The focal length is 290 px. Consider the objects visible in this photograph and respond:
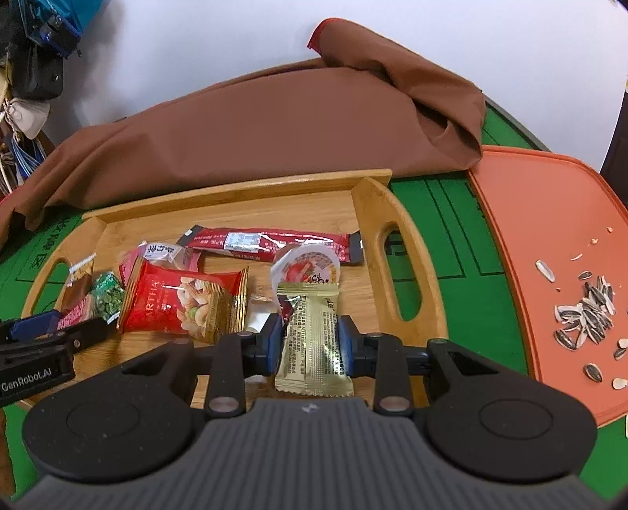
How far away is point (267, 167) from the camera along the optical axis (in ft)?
0.98

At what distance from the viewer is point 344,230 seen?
0.25 metres

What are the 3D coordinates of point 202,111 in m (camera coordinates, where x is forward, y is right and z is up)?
(0.329, -0.138, 0.178)

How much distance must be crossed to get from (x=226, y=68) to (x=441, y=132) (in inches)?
25.06

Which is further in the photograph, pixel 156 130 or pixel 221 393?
pixel 156 130

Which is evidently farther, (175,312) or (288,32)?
(288,32)

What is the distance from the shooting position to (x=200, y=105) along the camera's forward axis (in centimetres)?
33.2

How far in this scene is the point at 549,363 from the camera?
0.15 m

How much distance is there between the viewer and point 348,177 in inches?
10.89

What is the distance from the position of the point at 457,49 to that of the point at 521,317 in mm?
767

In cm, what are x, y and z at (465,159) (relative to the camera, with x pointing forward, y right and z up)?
(29.6, 18.1, 10.6)

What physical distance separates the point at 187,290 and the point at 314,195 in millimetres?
160

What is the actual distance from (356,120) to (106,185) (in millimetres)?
336

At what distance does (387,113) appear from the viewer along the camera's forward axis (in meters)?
0.33

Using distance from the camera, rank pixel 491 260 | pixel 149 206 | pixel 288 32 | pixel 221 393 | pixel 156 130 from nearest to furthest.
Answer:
1. pixel 221 393
2. pixel 491 260
3. pixel 149 206
4. pixel 156 130
5. pixel 288 32

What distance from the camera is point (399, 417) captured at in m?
0.05

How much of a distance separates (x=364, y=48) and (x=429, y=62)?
0.353 feet

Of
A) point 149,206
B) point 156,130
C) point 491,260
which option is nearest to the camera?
point 491,260

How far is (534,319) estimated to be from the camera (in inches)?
6.85

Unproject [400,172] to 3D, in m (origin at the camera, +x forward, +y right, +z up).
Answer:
(0.297, 0.097, 0.084)

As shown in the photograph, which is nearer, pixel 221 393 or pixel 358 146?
pixel 221 393

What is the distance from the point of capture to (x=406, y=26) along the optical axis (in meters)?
0.56

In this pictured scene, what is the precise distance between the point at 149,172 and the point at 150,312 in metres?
0.21
